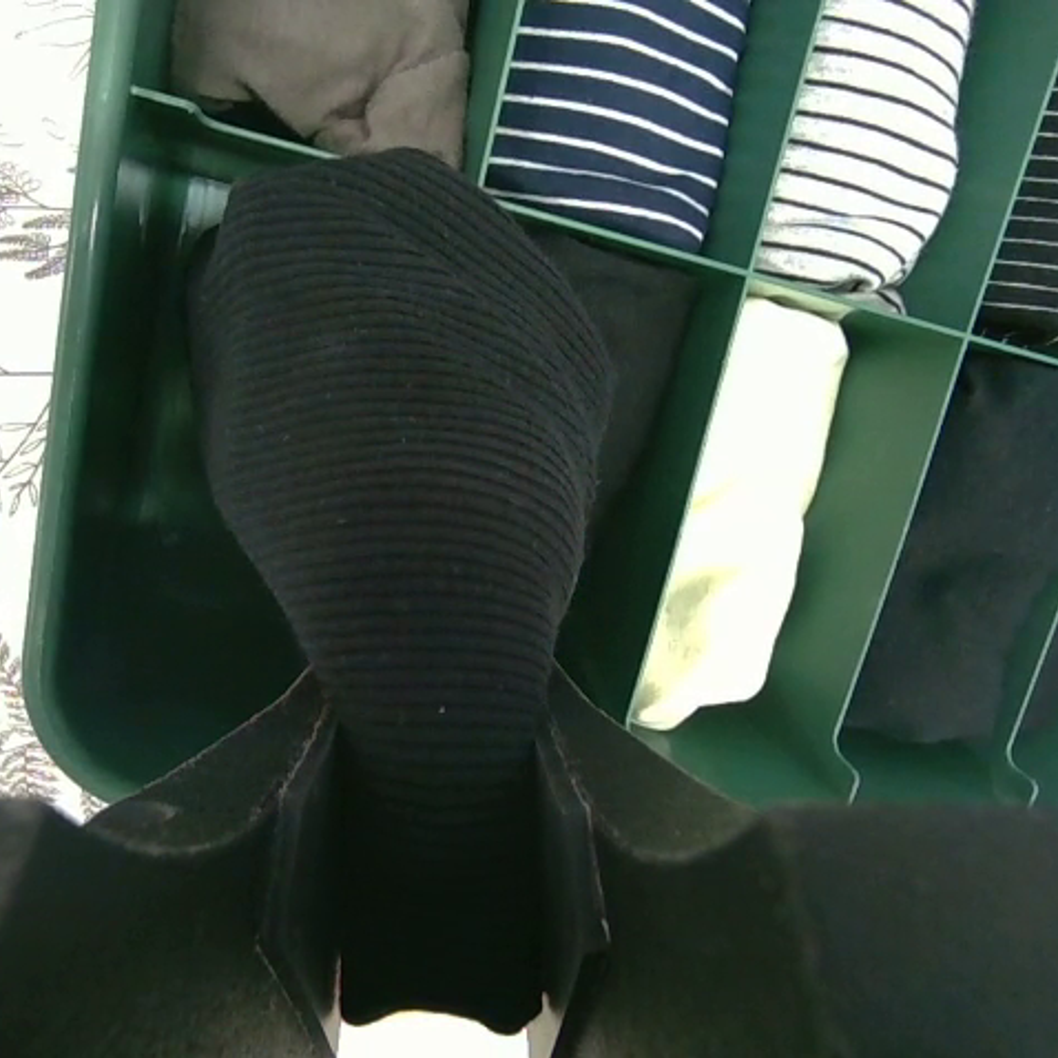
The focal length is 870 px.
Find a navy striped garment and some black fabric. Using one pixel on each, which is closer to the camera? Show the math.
Navy striped garment: at (609, 142), depth ≈ 16.6 cm
Black fabric: at (1012, 476), depth ≈ 20.6 cm
Comparison: 16.6 < 20.6
Closer: navy striped garment
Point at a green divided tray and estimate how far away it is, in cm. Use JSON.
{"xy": [158, 631], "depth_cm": 20.1}
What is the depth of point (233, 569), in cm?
21.6
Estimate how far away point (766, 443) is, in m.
0.208
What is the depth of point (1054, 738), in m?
0.261
